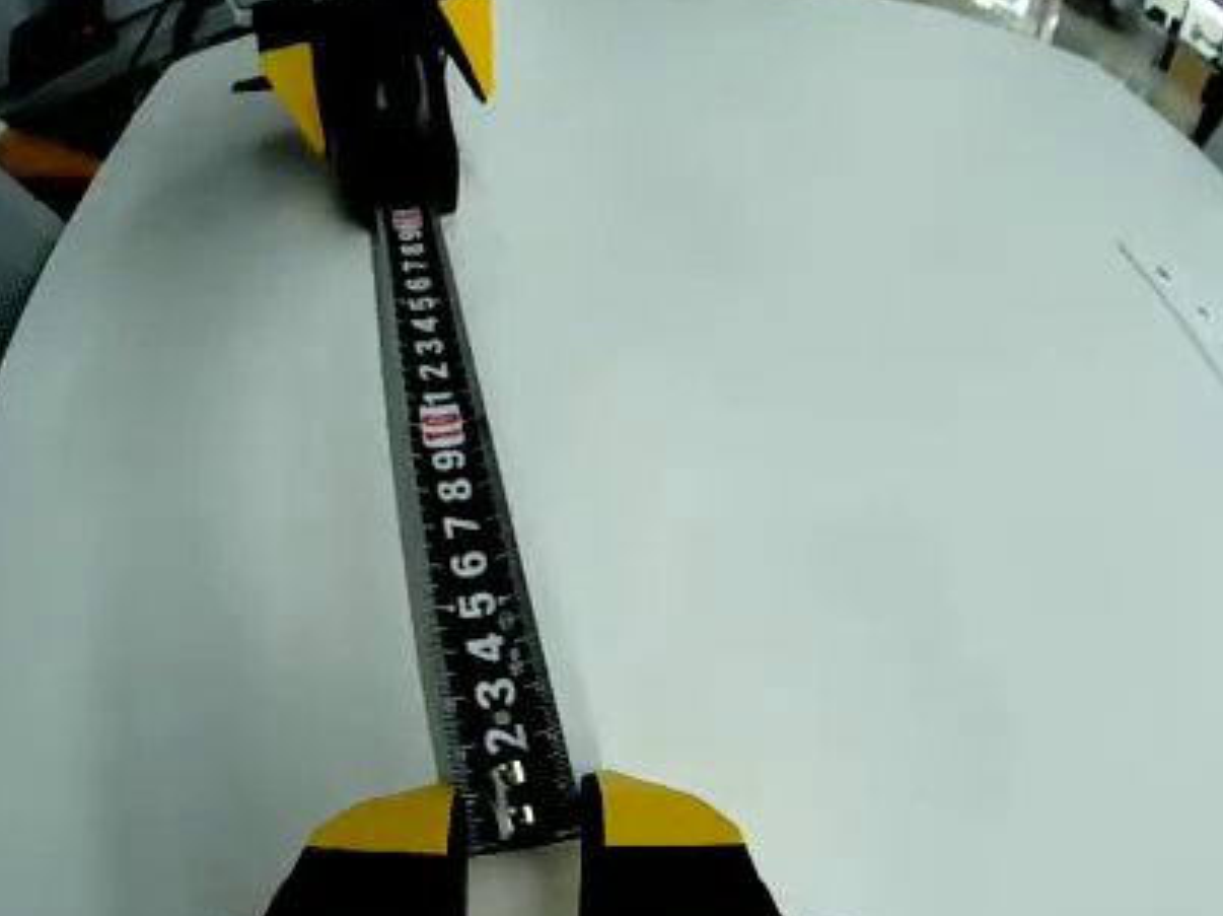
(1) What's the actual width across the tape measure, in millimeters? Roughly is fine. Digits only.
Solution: 25
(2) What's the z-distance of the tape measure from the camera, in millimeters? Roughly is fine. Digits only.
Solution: 127
